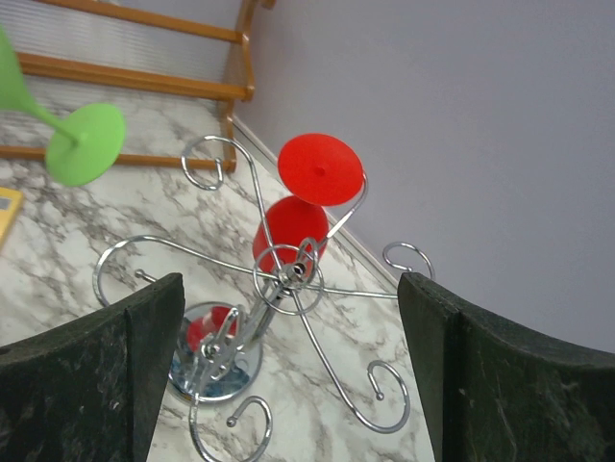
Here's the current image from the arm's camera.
Are the camera and the surface at 319,39 less than 110 centimetres apart? Answer yes or no.
=> Yes
Estimate the distance between the camera and the surface at 233,174. Reply in plain English.
=> Around 69.8 centimetres.
Checking: how far is the surface at 158,160 from my camera right now? Reply in plain English.
=> 61.8 centimetres from the camera.
Estimate the distance between the camera and the surface at 484,128. Reply in plain English.
=> The depth is 48.9 centimetres.
Checking: how far is the surface at 331,307 from my camera right now? Reply in plain English.
=> 65.6 centimetres from the camera.
What's the z-distance of the surface at 221,30 from the camera? Reply in plain English.
=> It's roughly 61.7 centimetres from the lens.
How far away from the viewer does the surface at 19,393 sit? Reply in plain English.
=> It's about 6.2 centimetres away.
